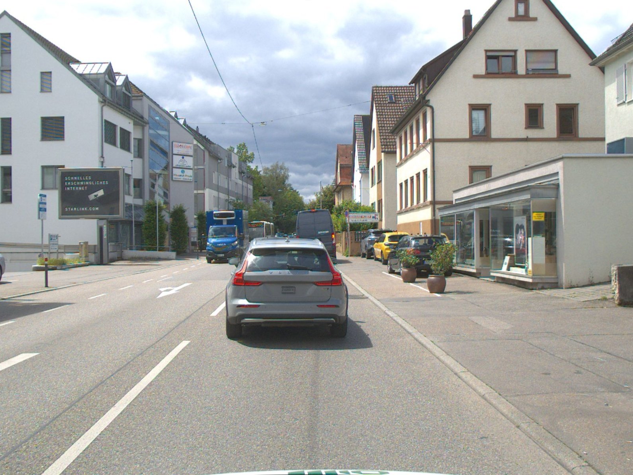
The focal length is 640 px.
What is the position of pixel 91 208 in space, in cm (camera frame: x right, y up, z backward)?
(-1312, 165, -3708)

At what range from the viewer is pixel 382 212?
1919 inches

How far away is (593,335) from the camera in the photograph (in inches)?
371

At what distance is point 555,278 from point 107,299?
37.0ft

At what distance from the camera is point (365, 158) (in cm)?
6347

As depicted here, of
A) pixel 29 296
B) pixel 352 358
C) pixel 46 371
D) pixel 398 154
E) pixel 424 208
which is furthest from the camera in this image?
pixel 398 154

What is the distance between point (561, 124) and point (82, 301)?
26465 millimetres

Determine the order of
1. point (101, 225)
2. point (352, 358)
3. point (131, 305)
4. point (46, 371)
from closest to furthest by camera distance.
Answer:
1. point (46, 371)
2. point (352, 358)
3. point (131, 305)
4. point (101, 225)

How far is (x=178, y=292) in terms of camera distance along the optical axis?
1780 centimetres

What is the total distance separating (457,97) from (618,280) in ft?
64.1

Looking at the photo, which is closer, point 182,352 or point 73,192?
point 182,352

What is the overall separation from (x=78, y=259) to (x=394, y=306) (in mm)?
27239

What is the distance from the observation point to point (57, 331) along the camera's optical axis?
10571 millimetres

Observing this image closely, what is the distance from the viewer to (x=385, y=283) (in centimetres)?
2022

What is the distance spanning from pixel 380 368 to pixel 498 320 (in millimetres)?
4313

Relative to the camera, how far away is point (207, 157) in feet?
256

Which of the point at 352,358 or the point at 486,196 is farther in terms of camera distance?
the point at 486,196

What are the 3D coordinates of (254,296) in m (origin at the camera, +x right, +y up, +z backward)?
(-0.86, -0.78, -8.88)

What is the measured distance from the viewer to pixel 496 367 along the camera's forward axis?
7.37 m

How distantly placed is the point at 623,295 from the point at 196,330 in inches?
334

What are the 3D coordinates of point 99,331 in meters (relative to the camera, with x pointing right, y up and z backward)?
(-3.52, -1.46, -10.34)

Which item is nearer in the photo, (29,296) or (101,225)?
(29,296)

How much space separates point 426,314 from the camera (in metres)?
12.3
